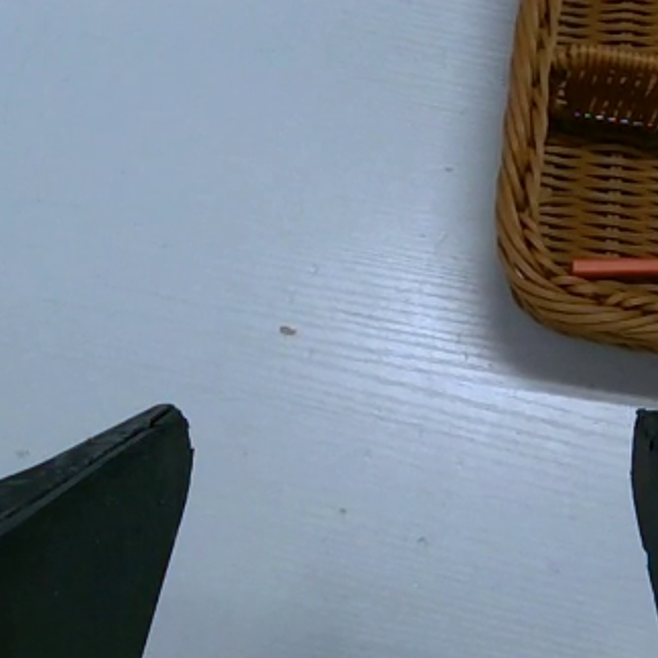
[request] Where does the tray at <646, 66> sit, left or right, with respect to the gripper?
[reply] right
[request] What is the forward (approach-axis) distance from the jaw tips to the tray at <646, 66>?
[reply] around 18.8 centimetres
